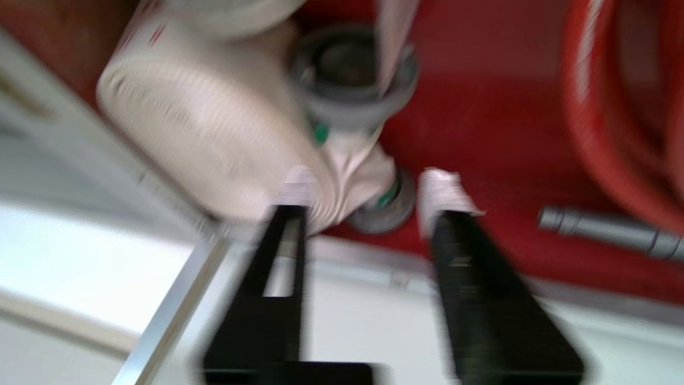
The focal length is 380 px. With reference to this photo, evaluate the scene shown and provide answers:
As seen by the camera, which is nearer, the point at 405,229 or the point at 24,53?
the point at 24,53

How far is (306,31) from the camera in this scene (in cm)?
33.5

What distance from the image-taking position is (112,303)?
1.803 ft

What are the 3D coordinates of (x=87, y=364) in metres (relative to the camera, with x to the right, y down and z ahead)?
(-0.377, 0.255, 0.540)

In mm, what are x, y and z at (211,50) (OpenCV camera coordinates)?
(-94, -102, 268)

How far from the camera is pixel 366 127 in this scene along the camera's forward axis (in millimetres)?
311

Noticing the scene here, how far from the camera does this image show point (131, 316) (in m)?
0.53

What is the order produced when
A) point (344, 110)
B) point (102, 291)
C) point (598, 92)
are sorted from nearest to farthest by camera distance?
1. point (598, 92)
2. point (344, 110)
3. point (102, 291)

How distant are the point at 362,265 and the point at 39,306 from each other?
0.52 metres

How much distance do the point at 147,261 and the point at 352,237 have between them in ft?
1.07

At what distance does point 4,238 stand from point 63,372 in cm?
28.4

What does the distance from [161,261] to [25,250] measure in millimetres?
279

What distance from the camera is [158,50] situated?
26.3cm

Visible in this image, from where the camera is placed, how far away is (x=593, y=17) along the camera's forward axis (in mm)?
170

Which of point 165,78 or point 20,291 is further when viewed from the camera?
point 20,291

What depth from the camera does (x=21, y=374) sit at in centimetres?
55.6

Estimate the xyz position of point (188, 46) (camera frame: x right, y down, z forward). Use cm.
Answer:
(-10.9, -10.4, 26.4)

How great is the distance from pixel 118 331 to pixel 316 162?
16.57 inches

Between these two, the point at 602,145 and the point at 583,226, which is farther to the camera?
the point at 583,226

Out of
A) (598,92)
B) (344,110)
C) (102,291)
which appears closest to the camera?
(598,92)

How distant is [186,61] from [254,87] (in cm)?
4.9

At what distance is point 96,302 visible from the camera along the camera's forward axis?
55.6 cm

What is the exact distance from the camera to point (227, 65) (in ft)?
0.88
